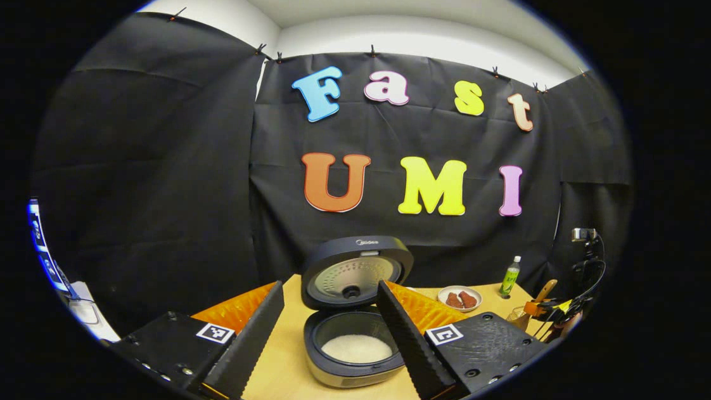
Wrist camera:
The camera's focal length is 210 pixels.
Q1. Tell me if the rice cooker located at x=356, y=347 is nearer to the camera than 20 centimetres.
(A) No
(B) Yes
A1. (A)

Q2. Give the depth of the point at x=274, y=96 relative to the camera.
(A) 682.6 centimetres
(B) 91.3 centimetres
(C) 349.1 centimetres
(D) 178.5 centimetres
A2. (B)

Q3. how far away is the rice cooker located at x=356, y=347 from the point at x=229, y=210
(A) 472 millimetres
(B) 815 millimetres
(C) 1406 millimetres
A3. (B)

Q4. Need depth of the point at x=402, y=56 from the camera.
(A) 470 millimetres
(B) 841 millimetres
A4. (B)

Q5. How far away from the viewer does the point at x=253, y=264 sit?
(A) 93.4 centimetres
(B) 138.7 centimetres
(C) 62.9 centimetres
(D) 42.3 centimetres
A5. (A)

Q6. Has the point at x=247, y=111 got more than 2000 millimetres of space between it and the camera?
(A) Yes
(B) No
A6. (B)

